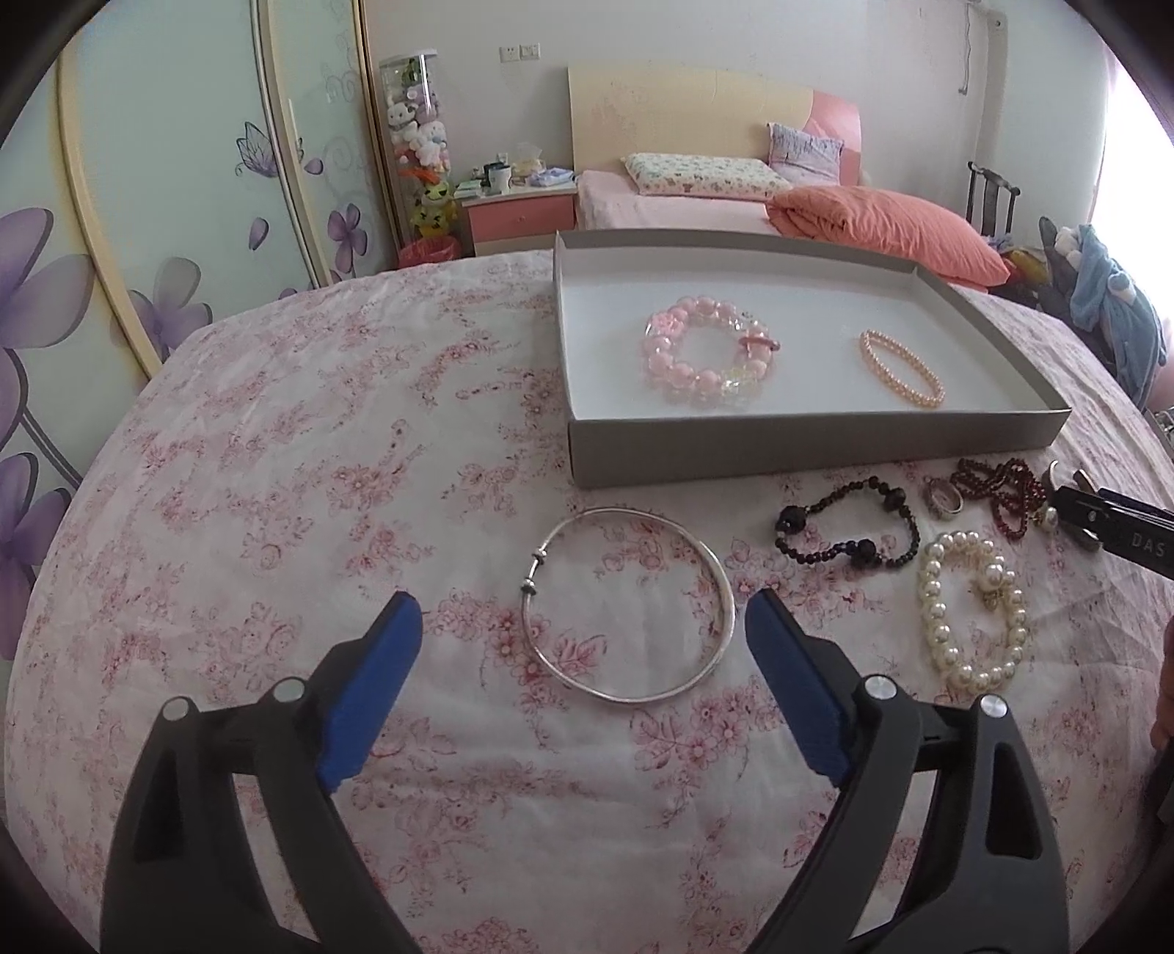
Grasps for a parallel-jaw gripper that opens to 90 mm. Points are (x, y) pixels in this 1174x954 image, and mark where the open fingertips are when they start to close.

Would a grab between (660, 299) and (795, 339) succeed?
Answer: No

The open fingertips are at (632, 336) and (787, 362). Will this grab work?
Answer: Yes

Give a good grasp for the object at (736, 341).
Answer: [[636, 324], [786, 376]]

